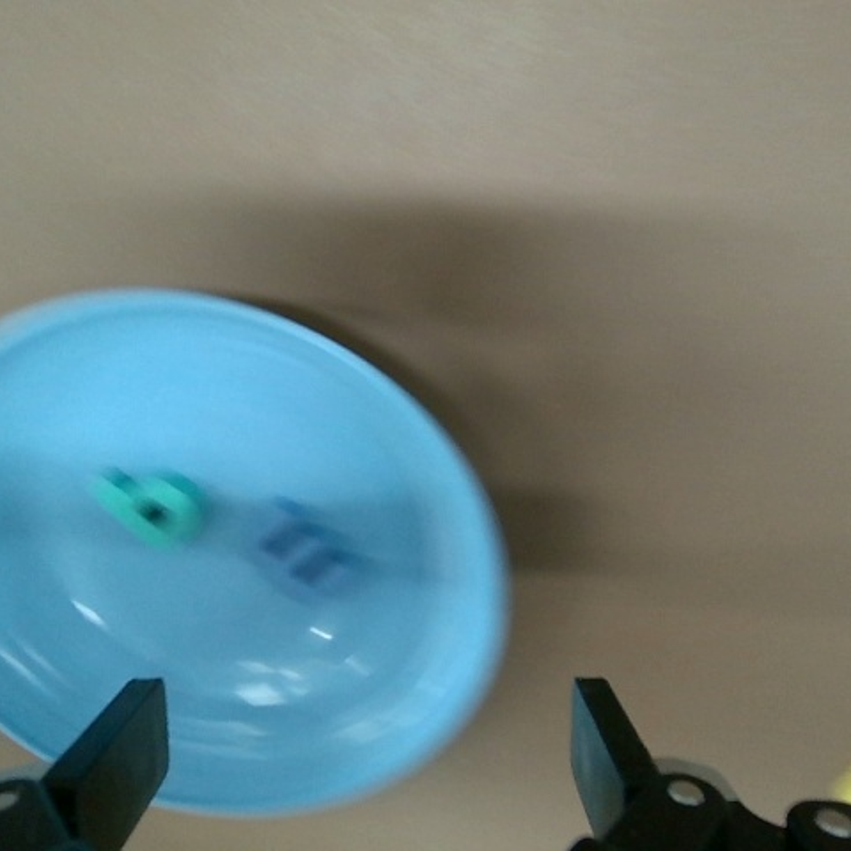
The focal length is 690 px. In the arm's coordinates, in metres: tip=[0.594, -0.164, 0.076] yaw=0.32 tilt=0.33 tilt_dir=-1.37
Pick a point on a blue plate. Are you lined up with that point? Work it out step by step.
Blue plate: pixel (2, 445)
Spot straight below the gripper: (392, 530)
Gap right in the picture ≈ -0.125 m
Gap up in the picture ≈ 0.033 m
Picture right, in the arm's axes = (cos(yaw), sin(yaw)) = (cos(0.32), sin(0.32)) = (0.949, 0.315)
Picture up, in the arm's axes = (-sin(yaw), cos(yaw)) = (-0.315, 0.949)
Move = gap right · picture right + gap up · picture up = -0.125 · (0.949, 0.315) + 0.033 · (-0.315, 0.949) = (-0.129, -0.008) m
Target = tip + move = (0.594, -0.164) + (-0.129, -0.008) = (0.465, -0.172) m
Distance to move = √((-0.129)² + (-0.008)²) = 0.129 m
Lined up (within 0.02 m)? 0.129 ≥ 0.02, so no
